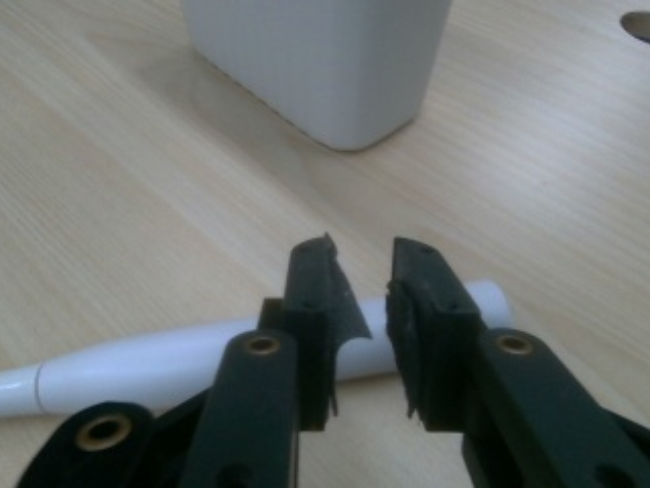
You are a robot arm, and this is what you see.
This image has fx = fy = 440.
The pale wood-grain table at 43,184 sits 200 mm from the camera.
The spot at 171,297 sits 171 mm from the camera.
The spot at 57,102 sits 233 mm from the camera.
